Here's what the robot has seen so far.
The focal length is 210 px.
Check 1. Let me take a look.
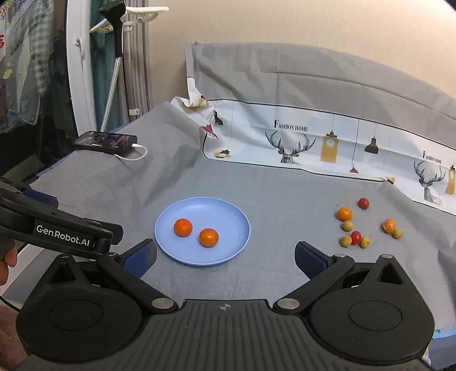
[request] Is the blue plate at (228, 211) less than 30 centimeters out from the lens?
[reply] no
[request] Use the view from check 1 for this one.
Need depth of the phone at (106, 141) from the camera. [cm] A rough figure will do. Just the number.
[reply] 43
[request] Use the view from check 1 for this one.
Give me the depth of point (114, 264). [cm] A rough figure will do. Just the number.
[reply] 8
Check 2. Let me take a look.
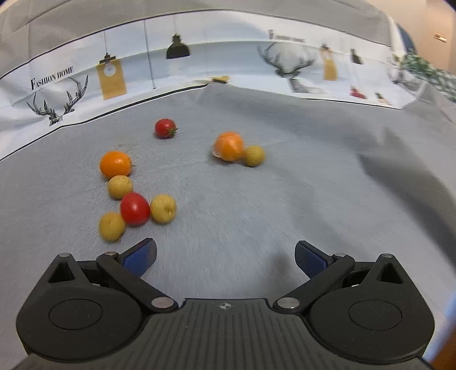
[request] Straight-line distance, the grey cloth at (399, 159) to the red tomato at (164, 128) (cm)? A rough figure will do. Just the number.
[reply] 33
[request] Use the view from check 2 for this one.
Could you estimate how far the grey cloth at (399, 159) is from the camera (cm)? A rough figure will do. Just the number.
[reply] 22
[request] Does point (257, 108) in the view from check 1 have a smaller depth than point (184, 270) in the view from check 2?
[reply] no
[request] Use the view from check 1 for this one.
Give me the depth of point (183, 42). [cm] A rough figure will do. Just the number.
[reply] 86
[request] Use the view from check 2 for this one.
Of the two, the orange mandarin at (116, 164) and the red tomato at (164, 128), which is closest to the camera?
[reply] orange mandarin
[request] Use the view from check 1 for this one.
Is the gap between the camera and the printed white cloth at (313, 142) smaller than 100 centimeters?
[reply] yes
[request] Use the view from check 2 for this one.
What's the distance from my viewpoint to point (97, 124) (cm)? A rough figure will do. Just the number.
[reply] 33
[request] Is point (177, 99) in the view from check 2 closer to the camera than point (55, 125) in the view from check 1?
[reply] yes
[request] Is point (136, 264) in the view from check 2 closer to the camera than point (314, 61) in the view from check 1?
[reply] yes
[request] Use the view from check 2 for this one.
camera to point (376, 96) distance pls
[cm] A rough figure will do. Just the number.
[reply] 57
